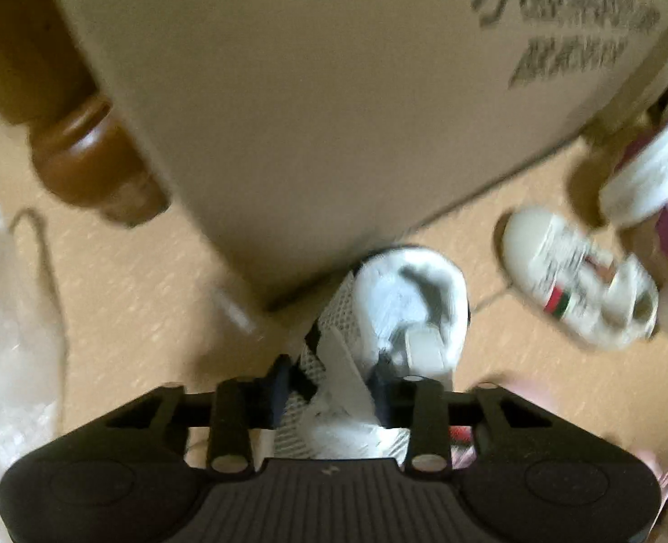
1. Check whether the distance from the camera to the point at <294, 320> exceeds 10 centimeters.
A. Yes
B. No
A
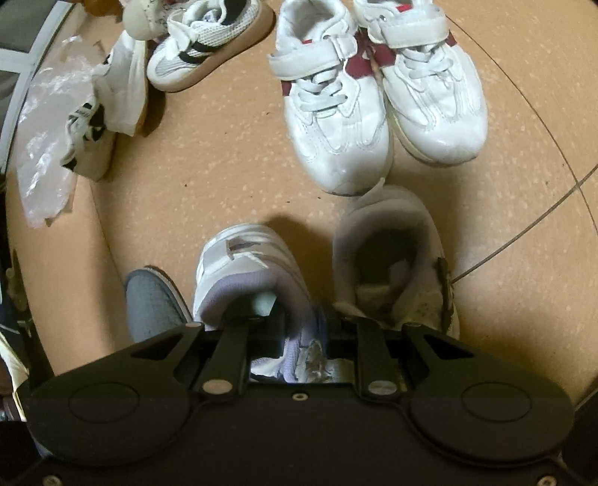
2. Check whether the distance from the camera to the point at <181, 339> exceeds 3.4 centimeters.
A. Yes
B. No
A
